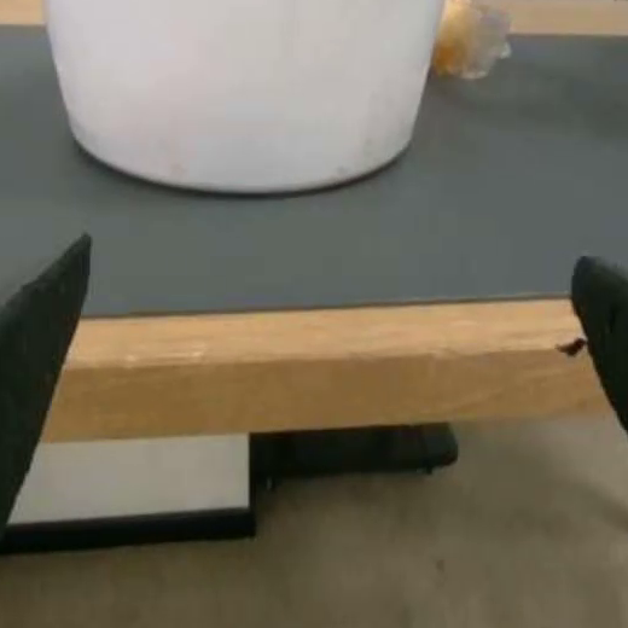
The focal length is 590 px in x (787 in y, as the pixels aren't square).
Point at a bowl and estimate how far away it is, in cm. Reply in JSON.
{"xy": [243, 32], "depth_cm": 24.0}
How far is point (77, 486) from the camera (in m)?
1.085
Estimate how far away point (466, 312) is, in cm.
21.5
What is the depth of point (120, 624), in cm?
101.4
